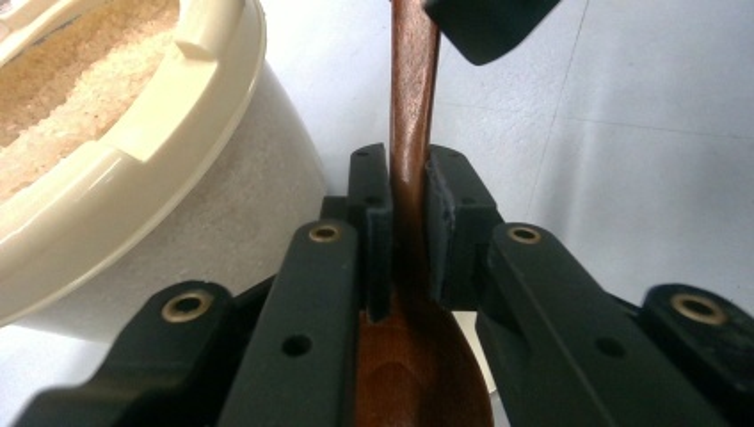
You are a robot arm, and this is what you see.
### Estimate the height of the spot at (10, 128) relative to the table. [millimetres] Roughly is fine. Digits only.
123

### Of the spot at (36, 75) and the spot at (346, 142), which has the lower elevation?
spot at (346, 142)

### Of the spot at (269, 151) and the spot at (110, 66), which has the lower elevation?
spot at (269, 151)

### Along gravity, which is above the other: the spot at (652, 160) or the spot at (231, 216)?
spot at (231, 216)

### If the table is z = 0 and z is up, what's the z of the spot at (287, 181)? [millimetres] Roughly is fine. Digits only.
74

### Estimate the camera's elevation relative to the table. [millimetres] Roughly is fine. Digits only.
214

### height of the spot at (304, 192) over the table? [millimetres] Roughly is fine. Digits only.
56

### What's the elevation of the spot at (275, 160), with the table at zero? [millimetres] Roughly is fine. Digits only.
88

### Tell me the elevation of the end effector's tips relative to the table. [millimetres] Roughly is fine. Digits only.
125

